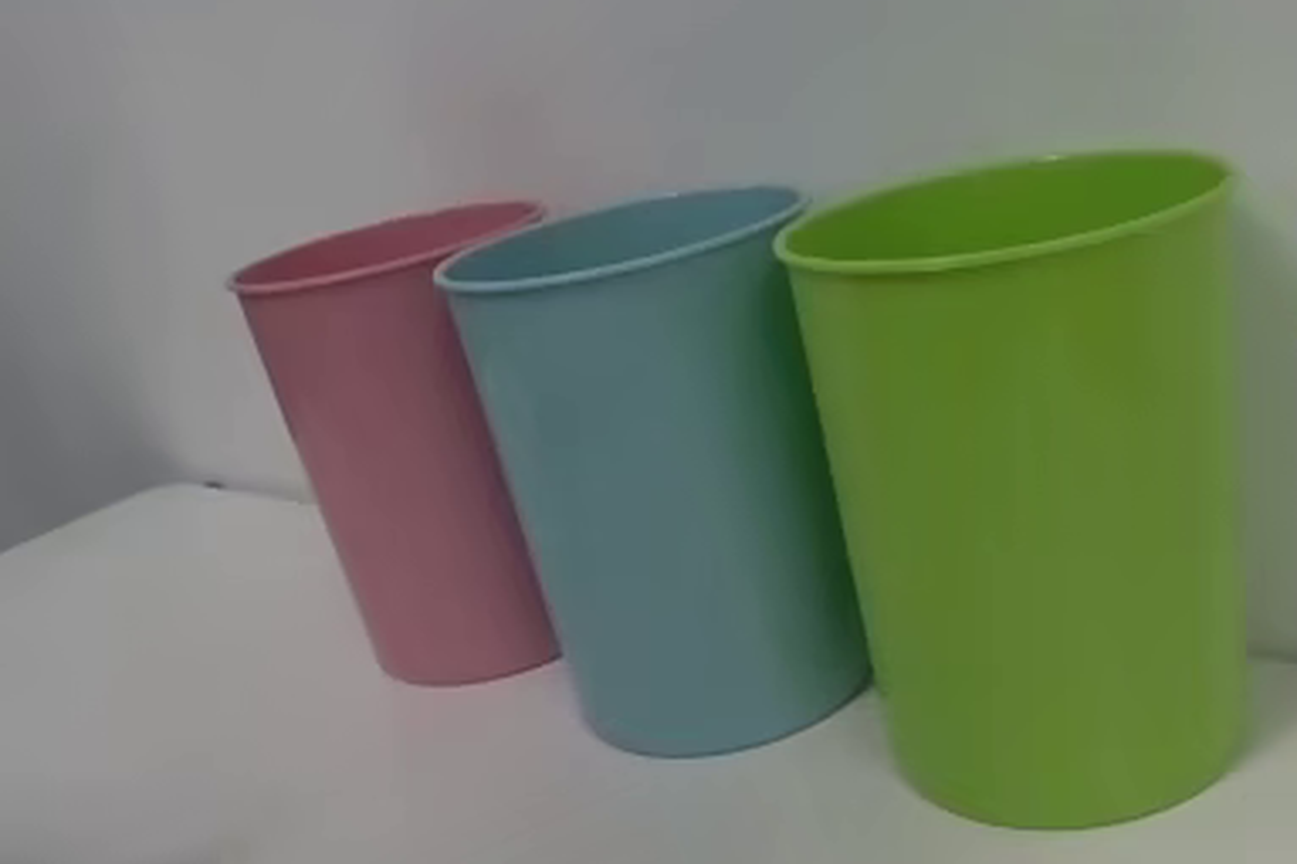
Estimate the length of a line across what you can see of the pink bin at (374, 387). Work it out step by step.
Actual size ≈ 26.4 cm
Edge pixels: (381, 221), (467, 680)
Size in the image = sqrt((467 - 381)^2 + (680 - 221)^2) = 467 px
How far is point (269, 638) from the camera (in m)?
0.807
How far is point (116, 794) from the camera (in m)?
0.665
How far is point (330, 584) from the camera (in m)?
0.870
